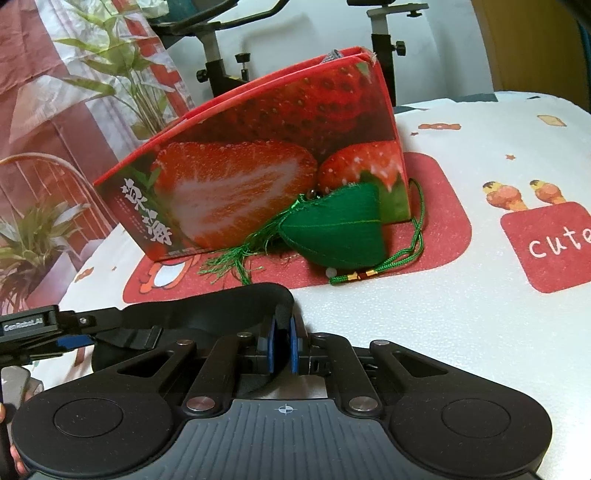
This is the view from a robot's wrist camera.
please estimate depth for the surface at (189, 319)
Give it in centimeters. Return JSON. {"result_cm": 18.7}
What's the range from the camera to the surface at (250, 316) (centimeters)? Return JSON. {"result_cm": 17.0}
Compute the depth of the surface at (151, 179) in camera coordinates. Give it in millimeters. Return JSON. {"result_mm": 227}
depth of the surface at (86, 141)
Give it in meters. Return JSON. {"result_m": 0.478}
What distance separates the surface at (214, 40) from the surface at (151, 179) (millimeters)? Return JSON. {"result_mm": 862}
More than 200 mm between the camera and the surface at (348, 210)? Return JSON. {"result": false}
